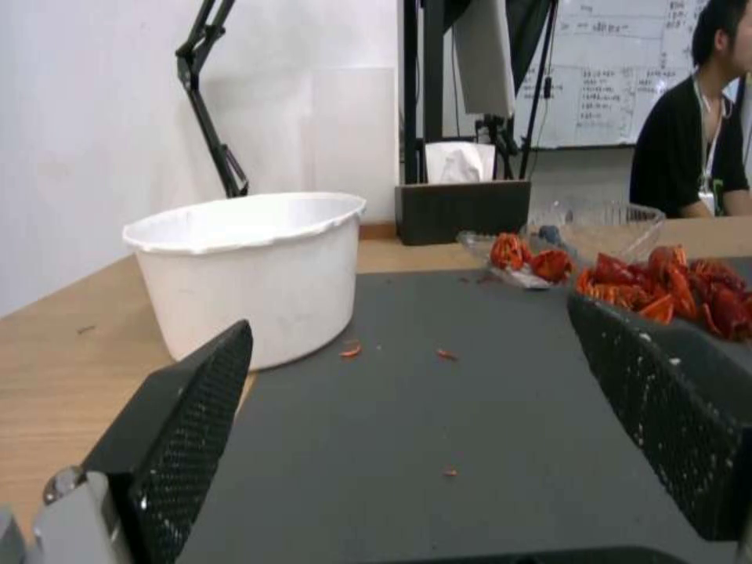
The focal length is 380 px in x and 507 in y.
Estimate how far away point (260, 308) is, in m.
0.31
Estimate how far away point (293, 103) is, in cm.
72.8
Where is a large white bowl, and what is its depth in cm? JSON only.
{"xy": [251, 266], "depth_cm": 29.2}
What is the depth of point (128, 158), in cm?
74.8
